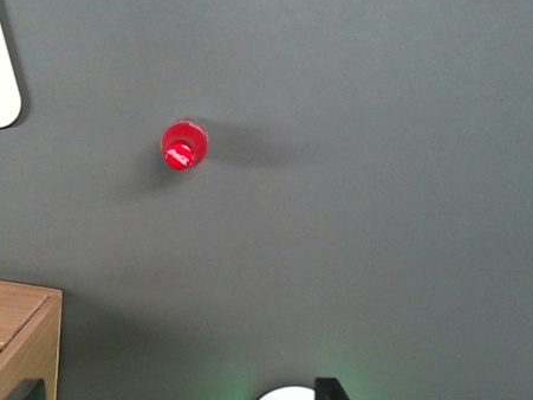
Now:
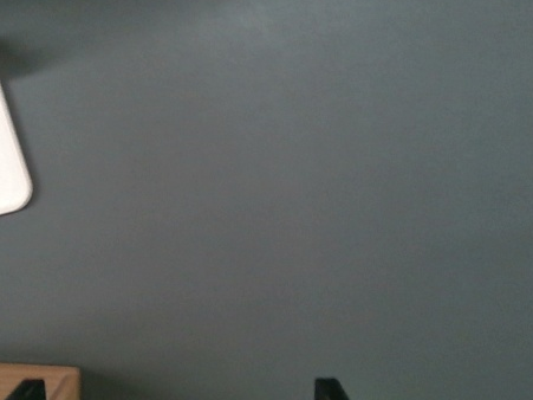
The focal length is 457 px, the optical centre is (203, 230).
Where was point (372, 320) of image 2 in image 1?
[359, 269]
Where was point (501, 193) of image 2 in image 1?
[509, 150]
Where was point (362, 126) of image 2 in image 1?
[370, 64]
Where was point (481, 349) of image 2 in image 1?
[466, 308]
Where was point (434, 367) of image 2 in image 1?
[416, 321]
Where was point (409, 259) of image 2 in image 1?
[403, 211]
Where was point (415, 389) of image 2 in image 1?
[394, 341]
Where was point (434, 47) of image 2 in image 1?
out of view
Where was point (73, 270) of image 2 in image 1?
[61, 192]
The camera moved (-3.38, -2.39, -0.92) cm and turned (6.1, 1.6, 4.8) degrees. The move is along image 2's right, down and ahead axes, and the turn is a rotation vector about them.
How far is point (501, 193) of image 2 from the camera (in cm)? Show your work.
Match in image 1: (509, 150)
Lens distortion: small
Corrected for the turn = (509, 150) rotated by (-6.1, -1.6, -4.8) degrees = (481, 176)
Disparity in x = 481 - 501 = -20 px
Pixels from centre = 481 - 203 = 278 px
Depth = (focal length * move right - pixels from centre * move ahead) / disparity = (457 * (-3.38) - 278 * (-0.92)) / (-20) = (-1544.66 - (-255.76)) / (-20) = -1288.9 / (-20) = 64.4 cm
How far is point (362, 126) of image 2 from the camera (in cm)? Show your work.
Match in image 1: (370, 64)
Lens distortion: small
Corrected for the turn = (370, 64) rotated by (-6.1, -1.6, -4.8) degrees = (339, 106)
Disparity in x = 339 - 362 = -23 px
Pixels from centre = 339 - 203 = 136 px
Depth = (focal length * move right - pixels from centre * move ahead) / disparity = (457 * (-3.38) - 136 * (-0.92)) / (-23) = (-1544.66 - (-125.12)) / (-23) = -1419.54 / (-23) = 61.7 cm
